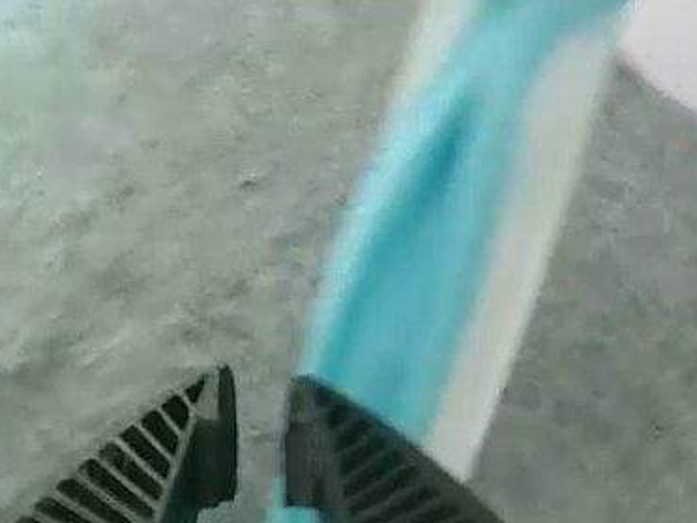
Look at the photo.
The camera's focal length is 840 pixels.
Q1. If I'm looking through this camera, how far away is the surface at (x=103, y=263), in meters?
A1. 0.316

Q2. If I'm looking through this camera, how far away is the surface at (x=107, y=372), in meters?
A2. 0.294

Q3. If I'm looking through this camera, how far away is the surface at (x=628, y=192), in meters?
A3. 0.395

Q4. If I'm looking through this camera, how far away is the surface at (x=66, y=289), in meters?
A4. 0.307

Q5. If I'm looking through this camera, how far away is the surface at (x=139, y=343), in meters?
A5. 0.303

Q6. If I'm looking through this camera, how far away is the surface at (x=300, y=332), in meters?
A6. 0.320

